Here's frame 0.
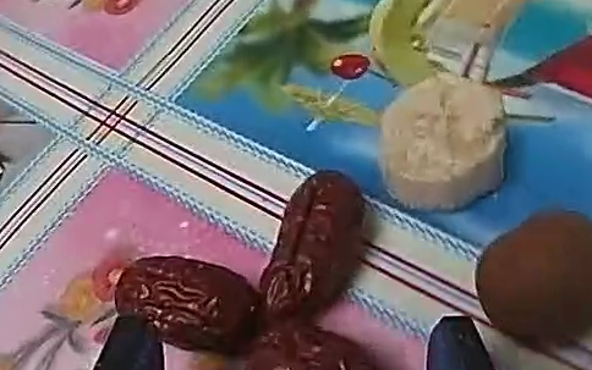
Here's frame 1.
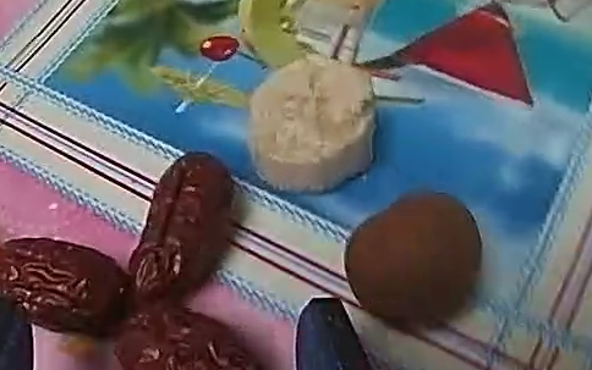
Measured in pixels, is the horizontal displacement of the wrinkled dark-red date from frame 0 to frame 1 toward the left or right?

left

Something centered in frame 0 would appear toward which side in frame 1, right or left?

left

